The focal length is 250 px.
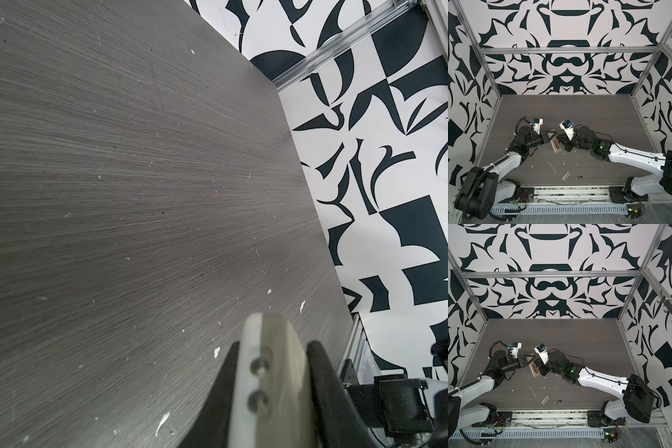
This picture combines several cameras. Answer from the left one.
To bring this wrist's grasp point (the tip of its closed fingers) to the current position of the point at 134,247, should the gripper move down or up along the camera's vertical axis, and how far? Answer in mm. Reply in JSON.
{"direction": "up", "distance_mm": 28}

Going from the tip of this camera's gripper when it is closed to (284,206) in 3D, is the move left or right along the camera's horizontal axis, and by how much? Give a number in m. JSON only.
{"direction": "right", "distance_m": 0.119}

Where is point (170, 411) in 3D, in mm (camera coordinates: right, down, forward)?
(-41, 146, 229)

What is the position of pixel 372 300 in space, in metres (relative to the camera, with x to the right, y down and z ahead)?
(0.443, 0.214, 0.682)

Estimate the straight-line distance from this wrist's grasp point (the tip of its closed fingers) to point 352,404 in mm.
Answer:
34

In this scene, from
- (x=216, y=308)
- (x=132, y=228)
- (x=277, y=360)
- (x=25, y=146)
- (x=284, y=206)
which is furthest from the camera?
(x=284, y=206)

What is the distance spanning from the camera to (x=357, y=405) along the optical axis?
6.2 cm

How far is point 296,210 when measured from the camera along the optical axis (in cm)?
58.6

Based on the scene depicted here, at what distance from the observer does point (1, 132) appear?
0.663 feet

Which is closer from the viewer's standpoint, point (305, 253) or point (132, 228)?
point (132, 228)

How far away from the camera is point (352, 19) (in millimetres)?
612

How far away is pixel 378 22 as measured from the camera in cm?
59.7

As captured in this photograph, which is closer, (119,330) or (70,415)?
(70,415)

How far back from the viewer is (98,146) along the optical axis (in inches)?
9.87

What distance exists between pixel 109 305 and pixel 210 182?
192mm

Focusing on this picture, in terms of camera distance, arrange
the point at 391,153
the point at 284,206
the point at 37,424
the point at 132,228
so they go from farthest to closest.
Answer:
the point at 391,153
the point at 284,206
the point at 132,228
the point at 37,424

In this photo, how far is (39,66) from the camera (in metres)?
0.234

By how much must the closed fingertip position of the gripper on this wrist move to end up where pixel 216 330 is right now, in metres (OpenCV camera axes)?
(-0.025, 0.063, 0.196)

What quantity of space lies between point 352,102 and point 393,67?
0.131 meters

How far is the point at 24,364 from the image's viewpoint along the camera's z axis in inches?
6.97

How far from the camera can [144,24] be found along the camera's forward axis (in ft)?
1.149

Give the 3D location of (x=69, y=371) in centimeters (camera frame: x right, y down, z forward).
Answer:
(-9.7, 8.9, 19.1)

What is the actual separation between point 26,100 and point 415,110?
0.767 m

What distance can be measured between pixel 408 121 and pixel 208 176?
1.952ft

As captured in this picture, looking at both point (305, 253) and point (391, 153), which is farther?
point (391, 153)

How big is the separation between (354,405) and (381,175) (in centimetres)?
72.8

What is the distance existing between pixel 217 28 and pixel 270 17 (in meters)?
0.129
